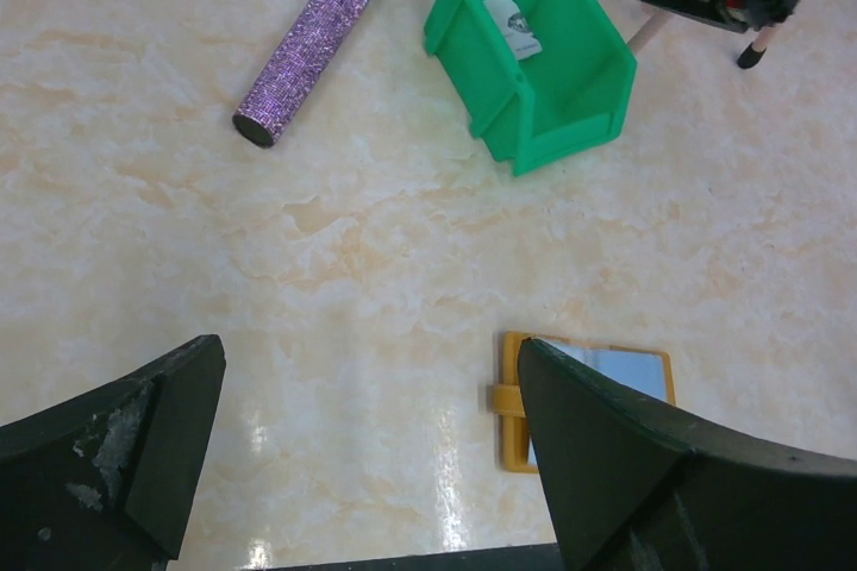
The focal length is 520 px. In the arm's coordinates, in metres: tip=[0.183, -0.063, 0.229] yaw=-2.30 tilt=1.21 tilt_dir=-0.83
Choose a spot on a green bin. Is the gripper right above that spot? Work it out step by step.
Green bin: pixel (545, 101)
Going straight down, the gripper lands at: (287, 413)
Error right in the image ≈ 0.222 m
Error up in the image ≈ 0.284 m
Image right, in the arm's axes = (cos(yaw), sin(yaw)) = (cos(-2.30), sin(-2.30)) = (-0.666, -0.746)
Image up, in the arm's axes = (-sin(yaw), cos(yaw)) = (0.746, -0.666)
Move = error right × image right + error up × image up = 0.222 × (-0.666, -0.746) + 0.284 × (0.746, -0.666) = (0.064, -0.355) m
Goal = tip + move = (0.183, -0.063) + (0.064, -0.355) = (0.247, -0.418) m
Distance to move = √(0.064² + (-0.355)²) = 0.361 m
Lined up (within 0.02 m)? 0.361 ≥ 0.02, so no
